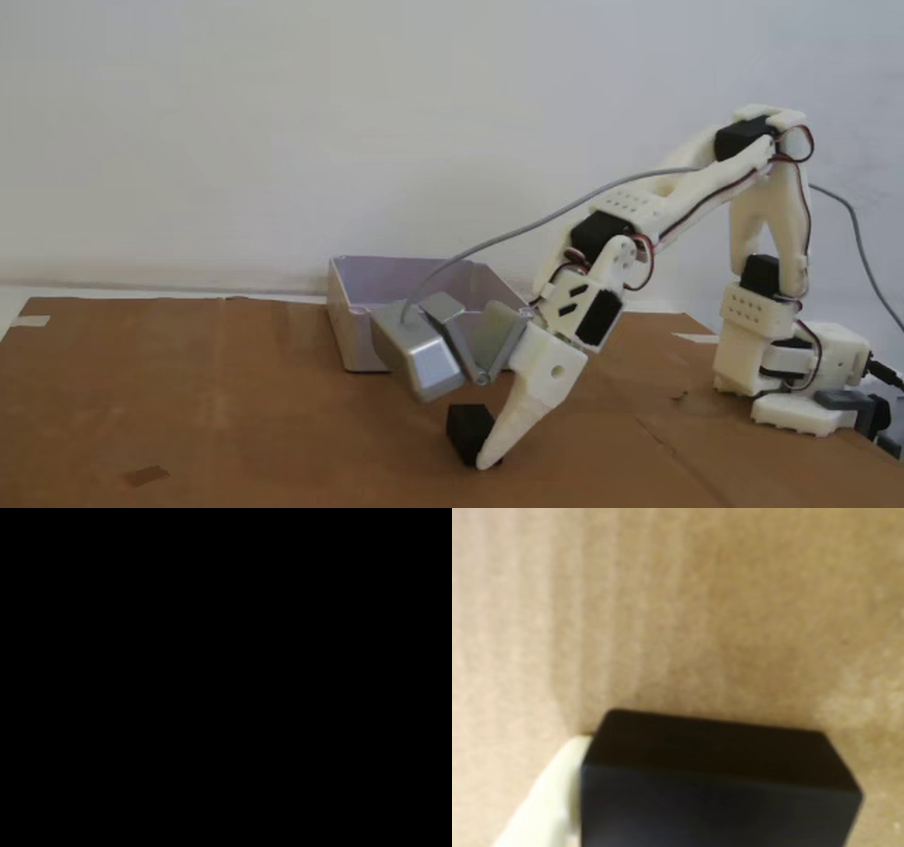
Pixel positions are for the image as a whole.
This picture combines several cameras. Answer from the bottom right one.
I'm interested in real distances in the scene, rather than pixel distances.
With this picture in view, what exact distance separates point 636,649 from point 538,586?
1.6cm

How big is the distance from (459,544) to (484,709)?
0.027 metres

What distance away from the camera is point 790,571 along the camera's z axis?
0.089 metres

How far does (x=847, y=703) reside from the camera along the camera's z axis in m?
0.100

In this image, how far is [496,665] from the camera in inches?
3.87

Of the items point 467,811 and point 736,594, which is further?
point 467,811

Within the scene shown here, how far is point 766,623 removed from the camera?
93mm

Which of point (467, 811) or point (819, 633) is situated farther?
point (467, 811)

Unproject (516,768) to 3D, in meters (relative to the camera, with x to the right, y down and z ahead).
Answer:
(-0.026, 0.015, 0.109)

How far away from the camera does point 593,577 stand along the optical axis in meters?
0.090

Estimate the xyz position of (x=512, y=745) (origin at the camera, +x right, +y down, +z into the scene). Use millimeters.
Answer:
(-26, 11, 106)

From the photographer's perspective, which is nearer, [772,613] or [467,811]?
[772,613]

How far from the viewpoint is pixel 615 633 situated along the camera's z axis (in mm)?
95

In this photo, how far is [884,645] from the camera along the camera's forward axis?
0.095 m

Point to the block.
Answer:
(719, 792)

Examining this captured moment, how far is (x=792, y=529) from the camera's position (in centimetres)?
8.6

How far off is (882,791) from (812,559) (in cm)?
4.6
